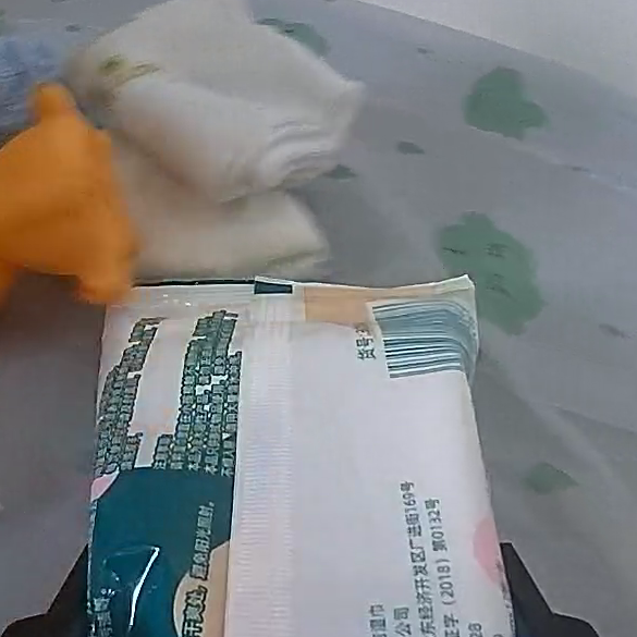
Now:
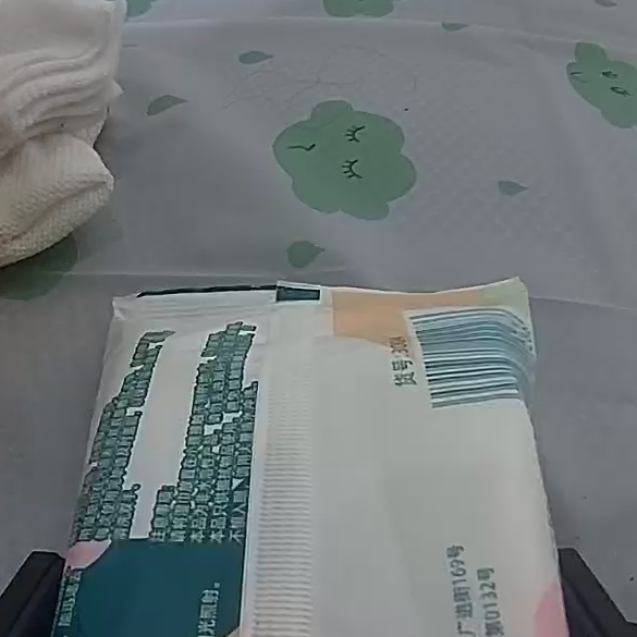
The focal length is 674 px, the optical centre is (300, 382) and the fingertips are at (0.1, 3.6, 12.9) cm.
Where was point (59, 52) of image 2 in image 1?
[305, 118]
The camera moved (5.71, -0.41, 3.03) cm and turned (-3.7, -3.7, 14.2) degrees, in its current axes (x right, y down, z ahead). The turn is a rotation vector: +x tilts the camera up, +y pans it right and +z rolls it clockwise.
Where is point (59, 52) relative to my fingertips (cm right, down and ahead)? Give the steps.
Match in image 1: (305, 118)
Lens distortion: too large to triangulate
Depth ≈ 16.2 cm
Right of the camera ≈ -6.7 cm
Down from the camera ≈ -9.1 cm
From the fingertips = (right, down, depth) − fingertips = (-6.7, -9.1, 16.2) − (0.1, 3.6, 12.9) = (-6.8, -12.7, 3.3) cm
If I closed now, would that point be between the fingertips? no
